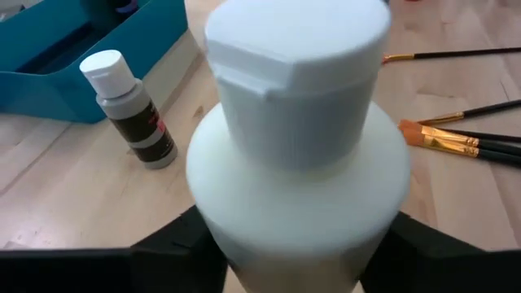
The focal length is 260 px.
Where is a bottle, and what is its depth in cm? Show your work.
Location: (124, 100)
Edge pixels: (92, 55), (170, 162)
Span in the image = √((170 - 92)² + (162 - 55)²) = 132 px
Actual span ≈ 10.0 cm
Depth = focal length × actual span / span in the image = 260 × 10.0 / 132 = 19.7 cm
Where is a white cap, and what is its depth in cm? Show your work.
Location: (103, 67)
Edge pixels: (96, 53), (119, 95)
Span in the image = √((119 - 96)² + (95 - 53)²) = 48 px
Actual span ≈ 3.2 cm
Depth = focal length × actual span / span in the image = 260 × 3.2 / 48 = 17.3 cm
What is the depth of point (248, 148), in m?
0.054
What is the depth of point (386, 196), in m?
0.057
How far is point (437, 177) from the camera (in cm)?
19.8
